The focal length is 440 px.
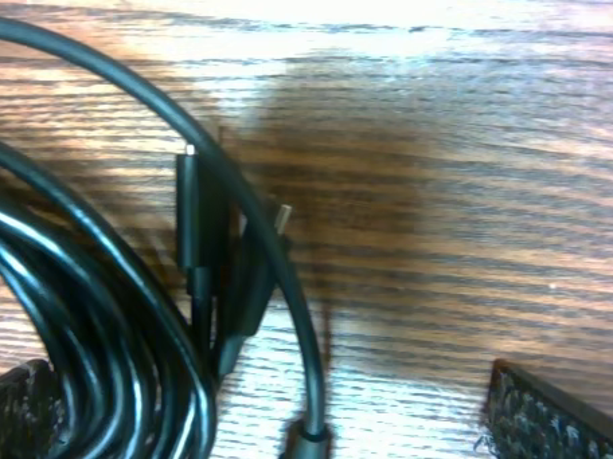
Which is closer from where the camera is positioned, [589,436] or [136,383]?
[589,436]

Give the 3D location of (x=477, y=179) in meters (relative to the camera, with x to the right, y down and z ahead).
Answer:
(0.035, -0.010, 0.092)

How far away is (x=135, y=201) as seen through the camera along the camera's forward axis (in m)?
0.099

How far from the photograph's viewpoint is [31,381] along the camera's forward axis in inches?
3.10

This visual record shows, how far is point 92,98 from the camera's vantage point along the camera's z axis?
0.310 ft

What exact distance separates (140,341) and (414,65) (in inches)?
3.19

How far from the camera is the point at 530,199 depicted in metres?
0.092

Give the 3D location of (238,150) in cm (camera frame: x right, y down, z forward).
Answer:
(-1.5, -1.7, 9.4)

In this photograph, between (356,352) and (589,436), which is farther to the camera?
(356,352)

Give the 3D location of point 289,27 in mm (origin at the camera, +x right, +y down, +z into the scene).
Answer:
(-3, -41, 88)

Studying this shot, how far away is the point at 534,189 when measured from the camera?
0.299 feet

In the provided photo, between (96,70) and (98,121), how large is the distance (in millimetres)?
14

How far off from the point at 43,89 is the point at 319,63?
0.063 metres

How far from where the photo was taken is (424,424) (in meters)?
0.105

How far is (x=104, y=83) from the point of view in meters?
0.094

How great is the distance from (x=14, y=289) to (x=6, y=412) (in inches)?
1.09

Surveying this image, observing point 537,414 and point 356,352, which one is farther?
point 356,352

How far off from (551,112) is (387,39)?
3.5 centimetres

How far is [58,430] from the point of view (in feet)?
0.314

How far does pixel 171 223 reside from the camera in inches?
3.92

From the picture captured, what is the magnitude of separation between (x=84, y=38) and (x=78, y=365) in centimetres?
7.2
